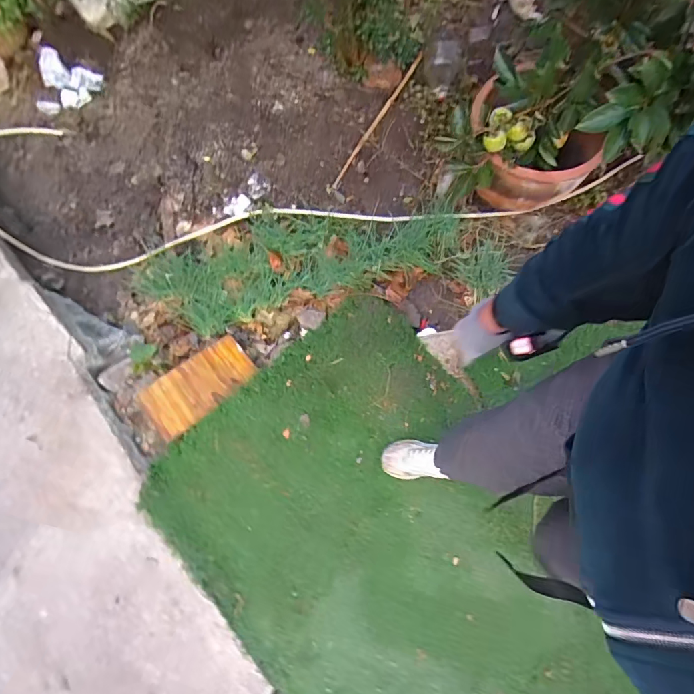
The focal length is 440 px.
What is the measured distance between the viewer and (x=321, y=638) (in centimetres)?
112.0

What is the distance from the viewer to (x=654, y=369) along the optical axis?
242 mm

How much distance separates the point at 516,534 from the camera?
1245 mm

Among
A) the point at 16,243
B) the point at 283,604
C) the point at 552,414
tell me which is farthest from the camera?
the point at 16,243

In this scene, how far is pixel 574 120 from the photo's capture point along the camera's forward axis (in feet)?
4.075

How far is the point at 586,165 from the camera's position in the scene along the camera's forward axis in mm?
1334

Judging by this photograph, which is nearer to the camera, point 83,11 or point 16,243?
point 16,243

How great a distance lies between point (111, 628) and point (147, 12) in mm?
2233

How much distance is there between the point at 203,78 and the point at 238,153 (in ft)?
1.586

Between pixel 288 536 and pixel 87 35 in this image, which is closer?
pixel 288 536

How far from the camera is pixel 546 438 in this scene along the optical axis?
0.604m

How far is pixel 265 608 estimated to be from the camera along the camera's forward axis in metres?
1.126

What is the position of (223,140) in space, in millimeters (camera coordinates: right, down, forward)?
(-418, -698, 1500)

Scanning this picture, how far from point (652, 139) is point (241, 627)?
61.83 inches

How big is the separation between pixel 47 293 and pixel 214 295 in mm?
528

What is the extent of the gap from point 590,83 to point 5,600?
82.71 inches

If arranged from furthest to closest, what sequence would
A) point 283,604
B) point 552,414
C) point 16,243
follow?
point 16,243 > point 283,604 > point 552,414

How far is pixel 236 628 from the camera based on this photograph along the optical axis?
110.7cm

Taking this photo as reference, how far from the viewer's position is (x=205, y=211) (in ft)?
5.231

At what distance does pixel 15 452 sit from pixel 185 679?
75.9 centimetres

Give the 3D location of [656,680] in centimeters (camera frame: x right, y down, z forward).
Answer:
(16.1, 17.4, 23.1)

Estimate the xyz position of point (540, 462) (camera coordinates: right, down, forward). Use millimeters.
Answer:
(272, 162, 624)

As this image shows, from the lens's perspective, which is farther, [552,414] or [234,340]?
[234,340]
